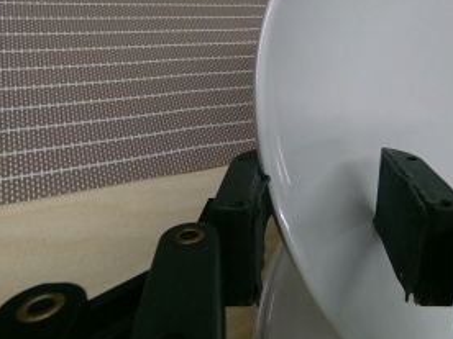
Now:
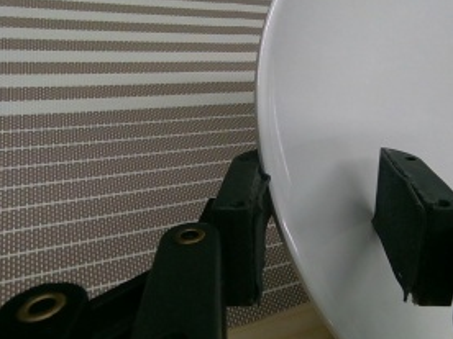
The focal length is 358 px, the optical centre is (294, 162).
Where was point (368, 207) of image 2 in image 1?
moved
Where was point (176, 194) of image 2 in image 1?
[125, 54]
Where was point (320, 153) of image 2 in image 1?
moved
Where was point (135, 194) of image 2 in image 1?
[80, 51]
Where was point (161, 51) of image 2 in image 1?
out of view
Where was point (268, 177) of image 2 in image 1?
on the gripper
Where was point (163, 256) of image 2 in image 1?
on the gripper
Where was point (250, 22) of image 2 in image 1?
out of view
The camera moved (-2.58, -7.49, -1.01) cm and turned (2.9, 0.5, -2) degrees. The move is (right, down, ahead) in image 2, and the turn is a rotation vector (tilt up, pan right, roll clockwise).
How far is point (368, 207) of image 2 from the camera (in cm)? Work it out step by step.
Match in image 1: it moved, so can't triangulate
Depth by eye ≈ 10.0 cm
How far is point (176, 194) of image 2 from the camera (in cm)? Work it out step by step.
Match in image 1: (125, 54)
Lens distortion: small
Corrected for the turn = (125, 54) rotated by (-2.9, -0.5, 2) degrees = (127, 67)
Shift in y = 67 - 194 = -127 px
Pixels from centre = 67 - 162 = -95 px
Depth = (focal length * move down - pixels from centre * move ahead) / shift = (358 * (-7.49) - (-95) * (-1.01)) / (-127) = (-2681.42 - 95.95) / (-127) = -2777.37 / (-127) = 21.9 cm
